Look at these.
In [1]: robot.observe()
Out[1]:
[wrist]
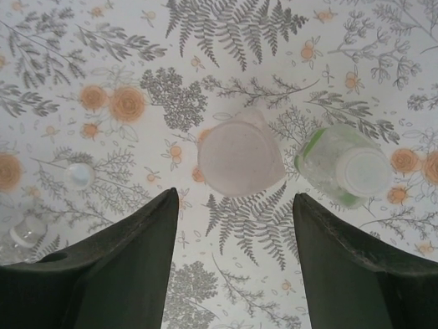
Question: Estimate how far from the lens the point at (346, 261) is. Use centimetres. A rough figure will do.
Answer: Around 7 cm.

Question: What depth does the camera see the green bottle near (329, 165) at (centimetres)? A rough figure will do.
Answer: Around 23 cm.

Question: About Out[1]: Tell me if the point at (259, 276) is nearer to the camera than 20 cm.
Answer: Nope.

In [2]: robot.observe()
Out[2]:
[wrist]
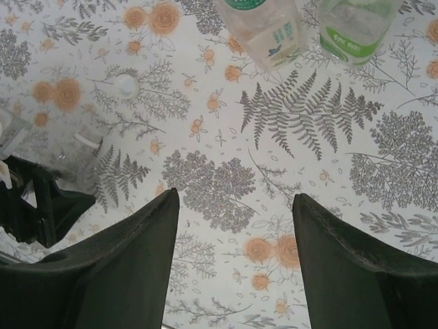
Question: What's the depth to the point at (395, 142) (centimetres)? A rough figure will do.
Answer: Around 34 cm.

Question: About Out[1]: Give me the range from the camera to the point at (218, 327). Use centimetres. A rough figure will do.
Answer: Around 39 cm.

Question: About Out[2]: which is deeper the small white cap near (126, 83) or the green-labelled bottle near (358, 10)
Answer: The small white cap.

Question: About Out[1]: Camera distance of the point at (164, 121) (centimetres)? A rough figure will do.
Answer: Around 38 cm.

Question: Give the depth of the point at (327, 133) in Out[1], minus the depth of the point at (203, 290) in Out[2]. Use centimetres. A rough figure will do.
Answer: -16 cm.

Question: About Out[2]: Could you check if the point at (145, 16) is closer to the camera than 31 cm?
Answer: Nope.

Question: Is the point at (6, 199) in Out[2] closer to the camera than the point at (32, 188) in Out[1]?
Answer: Yep.

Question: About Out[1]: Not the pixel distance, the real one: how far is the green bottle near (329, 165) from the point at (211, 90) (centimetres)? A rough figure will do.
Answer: Around 19 cm.

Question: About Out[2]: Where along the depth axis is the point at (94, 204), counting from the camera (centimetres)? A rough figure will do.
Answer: Around 46 cm.

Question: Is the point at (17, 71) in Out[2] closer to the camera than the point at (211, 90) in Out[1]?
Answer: Nope.

